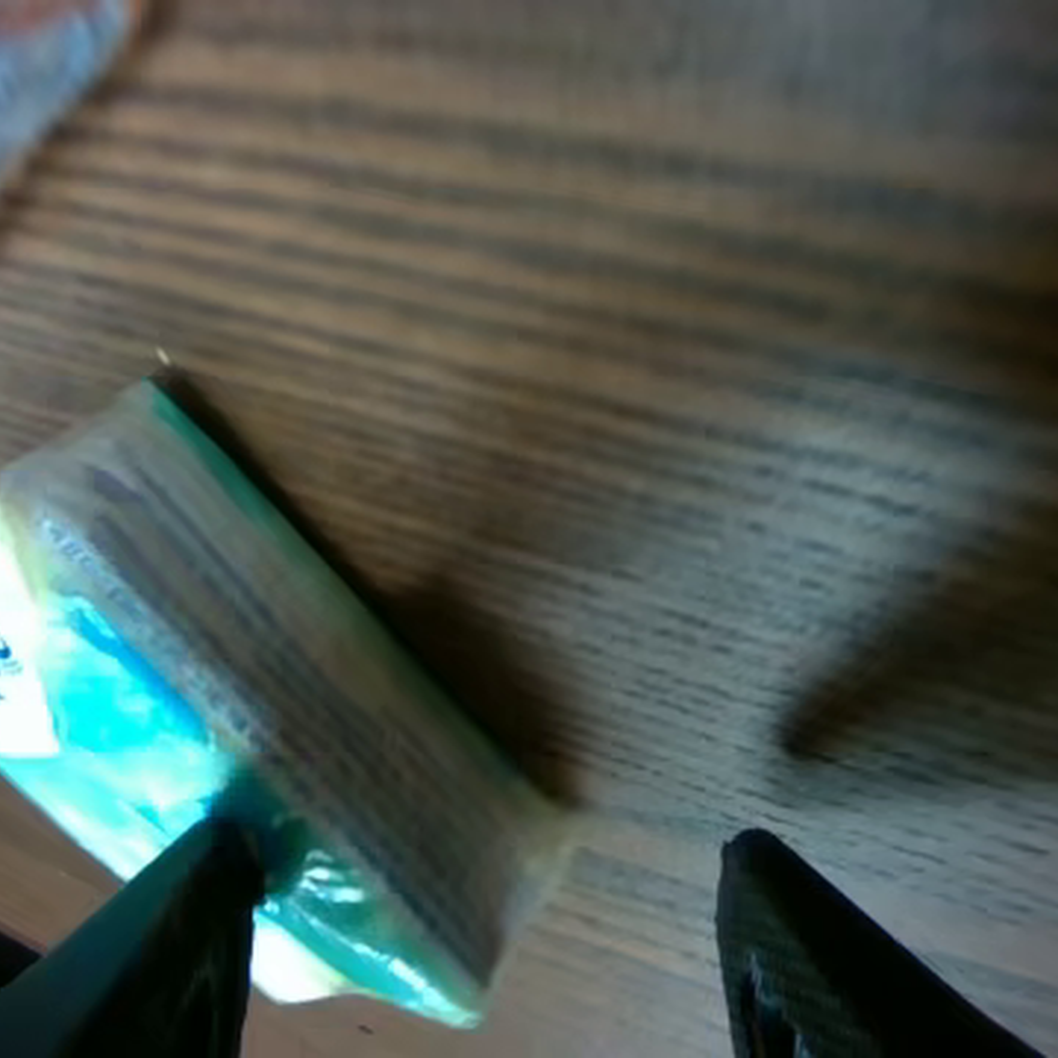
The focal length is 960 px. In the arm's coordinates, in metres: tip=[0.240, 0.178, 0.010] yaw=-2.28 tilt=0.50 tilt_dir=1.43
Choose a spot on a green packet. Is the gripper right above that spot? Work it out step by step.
Green packet: at (136, 636)
Going straight down, the gripper lands at: (582, 730)
Gap right in the image ≈ -0.036 m
Gap up in the image ≈ 0.022 m
Image right, in the arm's axes = (cos(yaw), sin(yaw)) = (cos(-2.28), sin(-2.28)) = (-0.651, -0.759)
Image up, in the arm's axes = (-sin(yaw), cos(yaw)) = (0.759, -0.651)
Move = gap right * image right + gap up * image up = -0.036 * (-0.651, -0.759) + 0.022 * (0.759, -0.651) = (0.040, 0.013) m
Goal = tip + move = (0.240, 0.178) + (0.040, 0.013) = (0.280, 0.191) m
Length of the move = sqrt(0.040^2 + 0.013^2) = 0.042 m
Lined up (within 0.02 m)? 0.042 >= 0.02, so no
